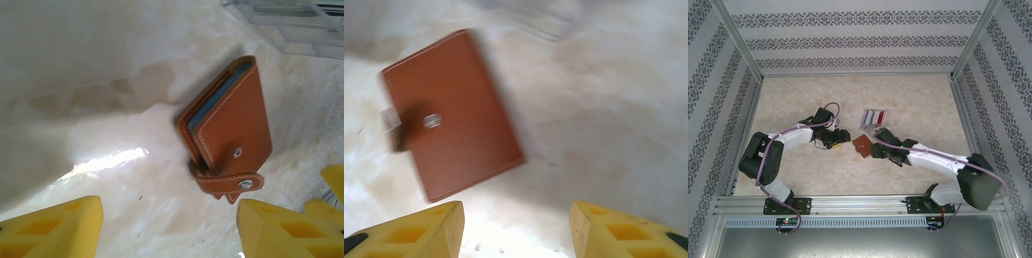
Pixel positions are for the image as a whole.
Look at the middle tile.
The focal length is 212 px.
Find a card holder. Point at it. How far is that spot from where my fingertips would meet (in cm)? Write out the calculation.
Where the fingertips would meet: pixel (517, 211), depth ≈ 9.3 cm
Card holder: pixel (451, 113), depth ≈ 14.5 cm
Ahead = object depth - fingertip depth = 14.5 - 9.3 = 5.2 cm
Right of the fingertips ≈ -4.5 cm
Down from the fingertips ≈ -4.8 cm
Total distance = √(ahead² + right² + down²) = √(5.2² + (-4.5)² + (-4.8)²) = 8.4 cm
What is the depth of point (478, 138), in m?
0.141
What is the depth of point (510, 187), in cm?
15.0
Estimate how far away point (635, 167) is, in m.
0.137
